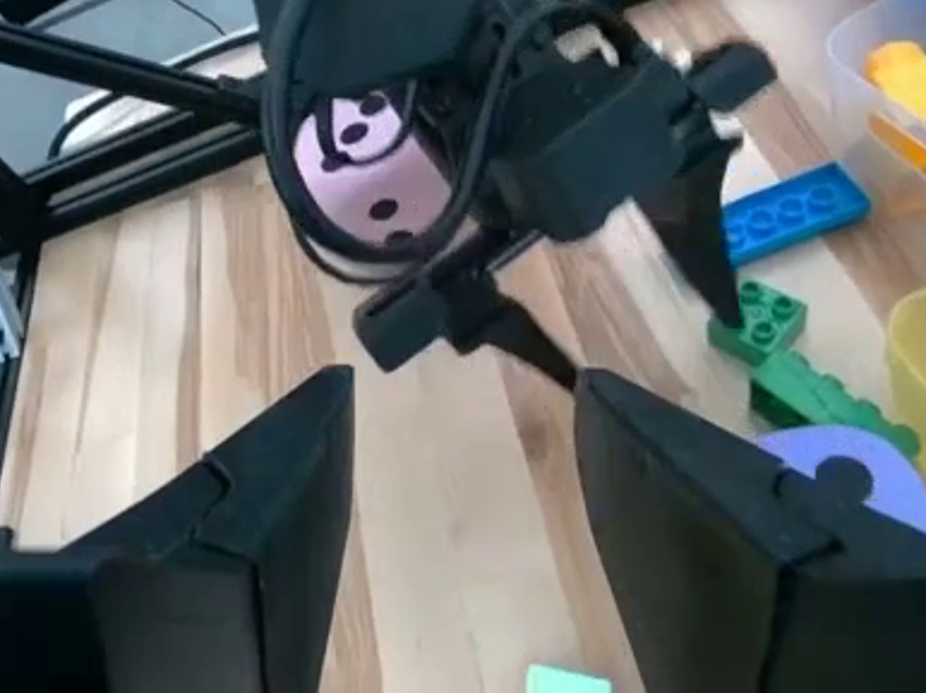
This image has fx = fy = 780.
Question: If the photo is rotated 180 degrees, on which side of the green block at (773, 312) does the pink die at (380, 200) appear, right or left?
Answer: right

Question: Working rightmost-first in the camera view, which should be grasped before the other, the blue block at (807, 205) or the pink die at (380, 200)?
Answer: the blue block

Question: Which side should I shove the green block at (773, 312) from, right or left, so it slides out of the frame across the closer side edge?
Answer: left

